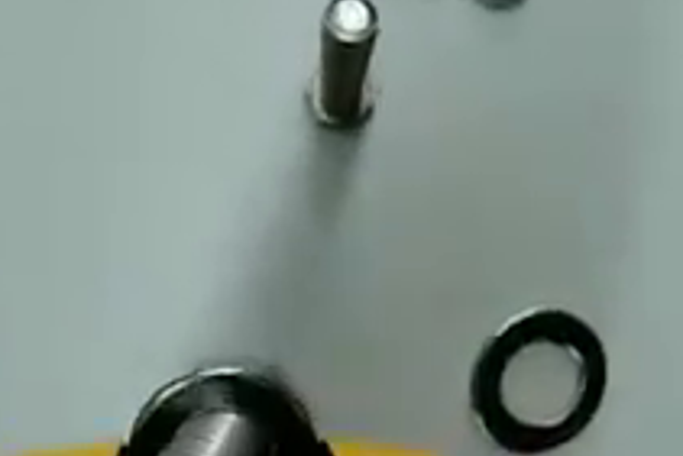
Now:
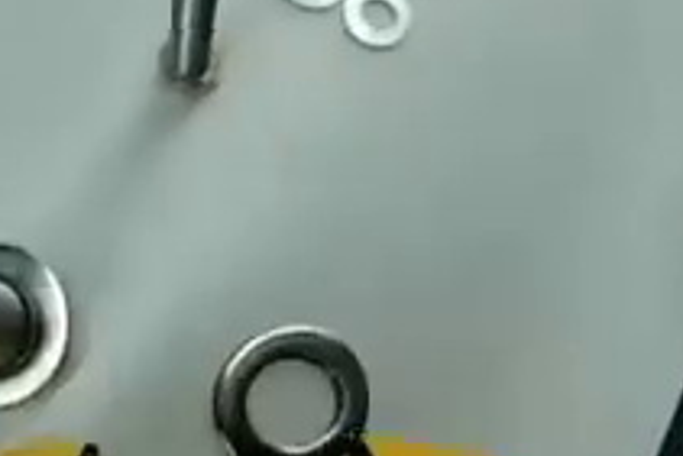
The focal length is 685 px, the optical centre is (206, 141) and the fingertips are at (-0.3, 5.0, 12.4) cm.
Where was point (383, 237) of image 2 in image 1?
[575, 196]
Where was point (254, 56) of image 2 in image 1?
[394, 59]
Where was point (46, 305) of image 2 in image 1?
[295, 391]
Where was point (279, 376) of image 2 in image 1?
[526, 360]
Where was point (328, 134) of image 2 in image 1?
[492, 113]
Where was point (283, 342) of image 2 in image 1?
[516, 330]
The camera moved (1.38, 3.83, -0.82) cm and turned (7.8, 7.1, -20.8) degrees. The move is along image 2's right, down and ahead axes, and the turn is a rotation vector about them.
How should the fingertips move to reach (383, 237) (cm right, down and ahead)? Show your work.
Match in image 1: (575, 196)
Lens distortion: too large to triangulate
Depth by eye ≈ 16.3 cm
Right of the camera = (x - centre x) × depth / focal length = (383 - 206) × 16.3 / 685 = 4.2 cm
Down from the camera = (y - centre y) × depth / focal length = (237 - 141) × 16.3 / 685 = 2.3 cm
From the fingertips = (right, down, depth) - fingertips = (4.2, 2.3, 16.3) - (-0.3, 5.0, 12.4) = (4.5, -2.7, 3.9) cm
Would closing now pinch that exact spot? no
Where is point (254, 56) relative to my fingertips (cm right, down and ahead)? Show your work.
Match in image 1: (394, 59)
Lens distortion: small
Corrected for the turn = (394, 59) rotated by (-7.8, -7.1, 20.8) degrees = (307, 207)
Shift in y = 207 - 56 = 151 px
Pixels from centre = 207 - 141 = 66 px
Depth = (focal length × move down - pixels from centre × move ahead) / shift = (685 × 3.83 - 66 × (-0.82)) / 151 = (2623.55 - (-54.12)) / 151 = 2677.67 / 151 = 17.7 cm
Right of the camera = (x - centre x) × depth / focal length = (254 - 206) × 17.7 / 685 = 1.2 cm
Down from the camera = (y - centre y) × depth / focal length = (56 - 141) × 17.7 / 685 = -2.2 cm
From the fingertips = (right, down, depth) - fingertips = (1.2, -2.2, 17.7) - (-0.3, 5.0, 12.4) = (1.5, -7.2, 5.3) cm
Would closing now pinch that exact spot? no
